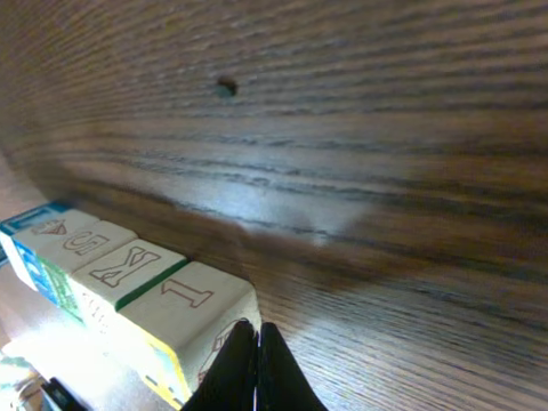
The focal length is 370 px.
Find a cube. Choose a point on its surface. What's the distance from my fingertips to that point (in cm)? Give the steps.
Where the fingertips would meet: at (252, 340), depth ~ 9.5 cm
Cube: at (67, 255), depth ~ 13.7 cm
Ahead = object depth - fingertip depth = 13.7 - 9.5 = 4.2 cm
Right of the fingertips ~ -6.9 cm
Down from the fingertips ~ -1.6 cm
Straight-line distance = sqrt(ahead**2 + right**2 + down**2) = sqrt(4.2**2 + (-6.9)**2 + (-1.6)**2) = 8.2 cm
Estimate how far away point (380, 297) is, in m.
0.08
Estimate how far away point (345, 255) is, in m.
0.08
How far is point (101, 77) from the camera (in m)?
0.12
